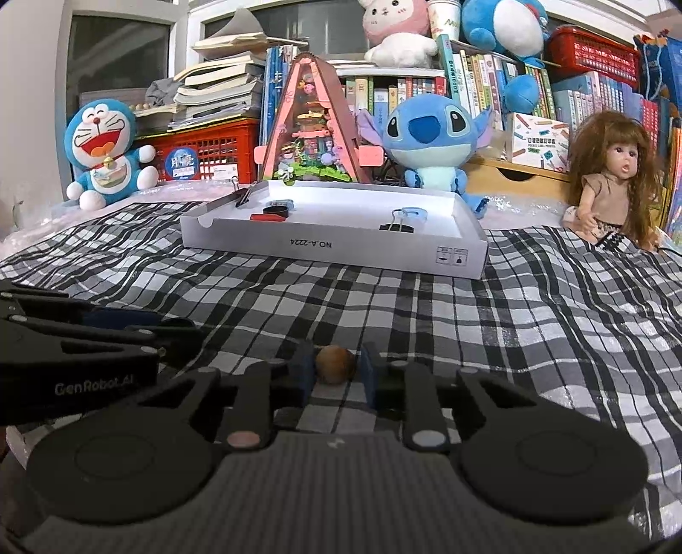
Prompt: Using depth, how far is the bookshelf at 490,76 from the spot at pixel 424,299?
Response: about 52.0cm

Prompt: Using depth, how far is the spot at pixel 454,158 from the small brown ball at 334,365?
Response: about 38.6cm

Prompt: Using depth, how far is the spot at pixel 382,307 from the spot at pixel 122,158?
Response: about 64.4cm

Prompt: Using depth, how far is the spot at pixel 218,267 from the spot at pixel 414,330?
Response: about 17.3cm

